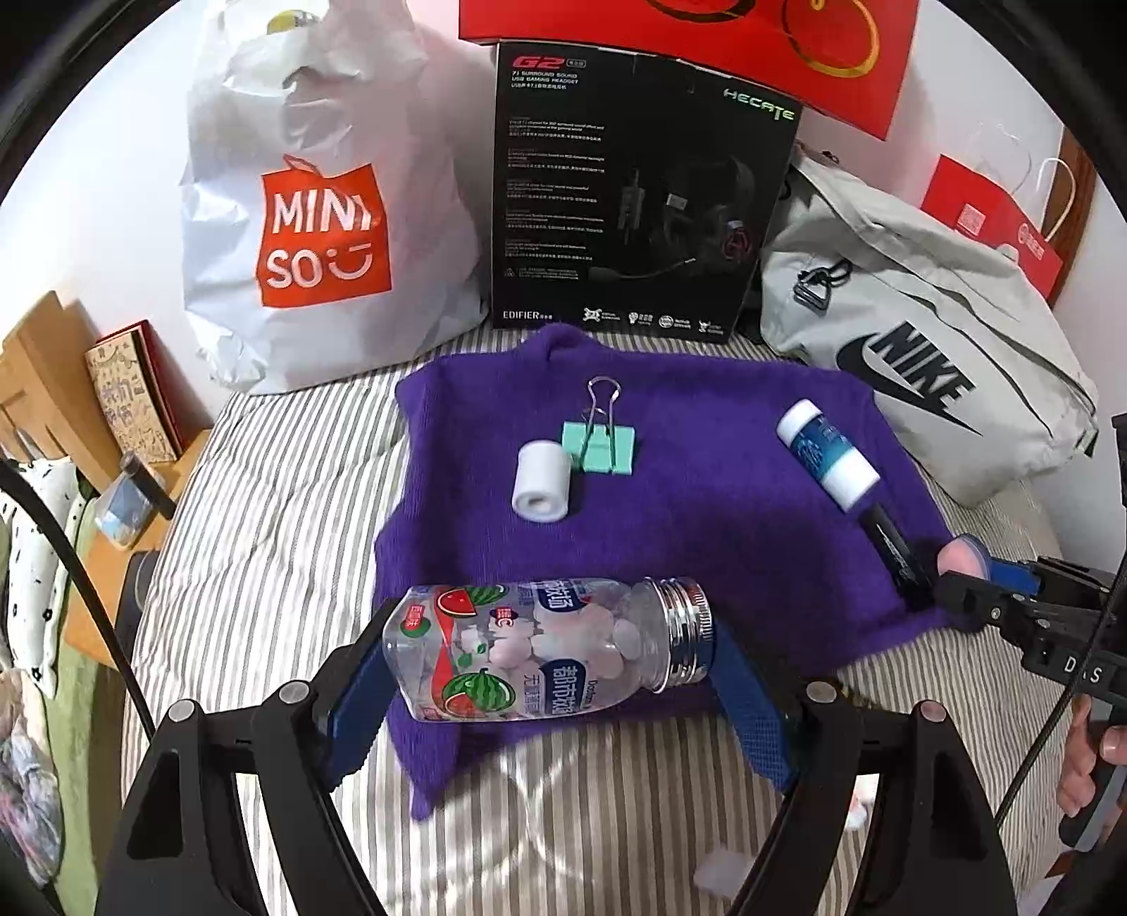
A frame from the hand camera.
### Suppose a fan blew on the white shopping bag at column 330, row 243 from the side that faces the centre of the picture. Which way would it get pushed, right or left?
Left.

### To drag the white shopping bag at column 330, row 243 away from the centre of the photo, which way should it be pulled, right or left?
Left.

